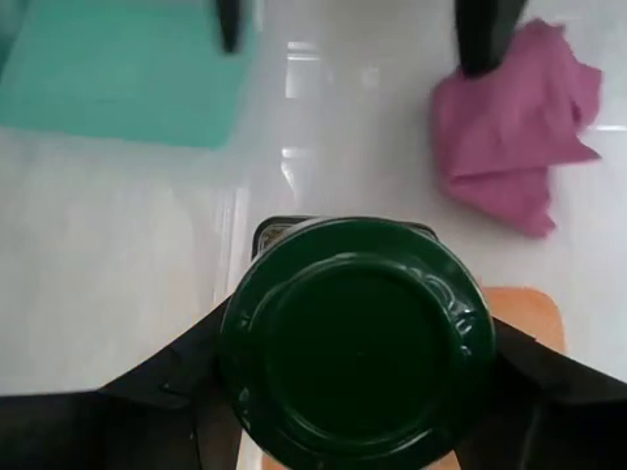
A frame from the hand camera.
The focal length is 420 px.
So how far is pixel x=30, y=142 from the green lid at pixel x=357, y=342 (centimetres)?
Straight line: 43.0 centimetres.
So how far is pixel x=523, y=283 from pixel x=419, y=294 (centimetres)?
Straight line: 32.7 centimetres.
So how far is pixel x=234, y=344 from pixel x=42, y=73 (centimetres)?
Straight line: 46.3 centimetres.
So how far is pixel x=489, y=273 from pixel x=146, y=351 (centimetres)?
Straight line: 28.2 centimetres.
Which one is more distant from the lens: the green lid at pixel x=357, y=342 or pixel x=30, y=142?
The farther one is pixel x=30, y=142.
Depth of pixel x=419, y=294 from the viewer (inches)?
Roughly 2.7 inches.
